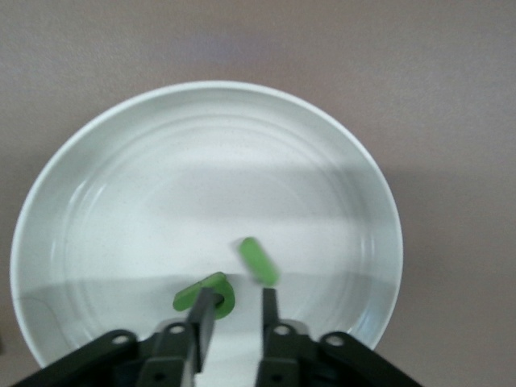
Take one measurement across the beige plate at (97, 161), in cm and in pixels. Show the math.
True size ≈ 19.6 cm
Edges: (14, 234), (401, 234)
Apparent size = 401 − 14 = 387 px
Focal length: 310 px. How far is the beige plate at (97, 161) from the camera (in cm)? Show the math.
Depth = focal length × true size ÷ apparent size = 310 × 19.6 ÷ 387 = 15.7 cm
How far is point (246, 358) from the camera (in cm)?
19.4
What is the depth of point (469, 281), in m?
0.216
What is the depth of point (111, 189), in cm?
16.3
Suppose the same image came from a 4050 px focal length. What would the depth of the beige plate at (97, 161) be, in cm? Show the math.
Depth = focal length × true size ÷ apparent size = 4050 × 19.6 ÷ 387 = 205.1 cm
